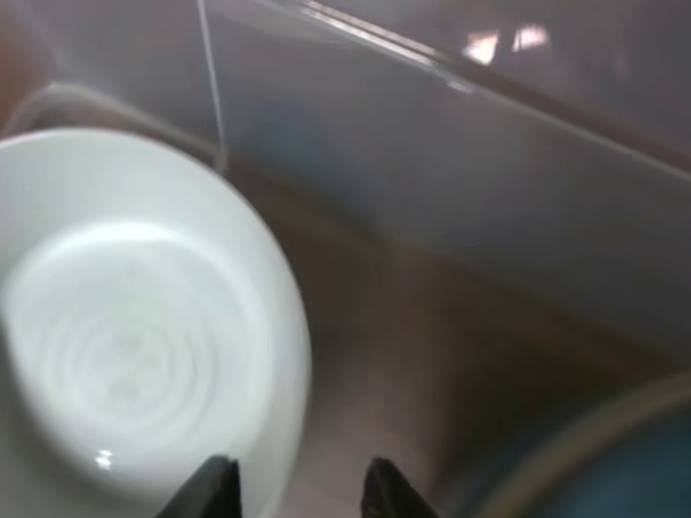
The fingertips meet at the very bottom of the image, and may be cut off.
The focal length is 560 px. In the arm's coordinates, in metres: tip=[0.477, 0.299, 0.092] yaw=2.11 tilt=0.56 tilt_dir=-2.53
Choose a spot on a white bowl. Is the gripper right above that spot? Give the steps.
White bowl: at (0, 378)
Where the gripper would land: (308, 440)
Gap right in the picture ≈ -0.095 m
Gap up in the picture ≈ 0.018 m
Picture right, in the arm's axes = (cos(yaw), sin(yaw)) = (cos(2.11), sin(2.11)) = (-0.513, 0.858)
Picture up, in the arm's axes = (-sin(yaw), cos(yaw)) = (-0.858, -0.513)
Move = gap right × picture right + gap up × picture up = -0.095 × (-0.513, 0.858) + 0.018 × (-0.858, -0.513) = (0.033, -0.091) m
New position = tip + move = (0.477, 0.299) + (0.033, -0.091) = (0.510, 0.208) m
Distance to move = √(0.033² + (-0.091)²) = 0.097 m
Lined up (within 0.02 m)? 0.097 ≥ 0.02, so no
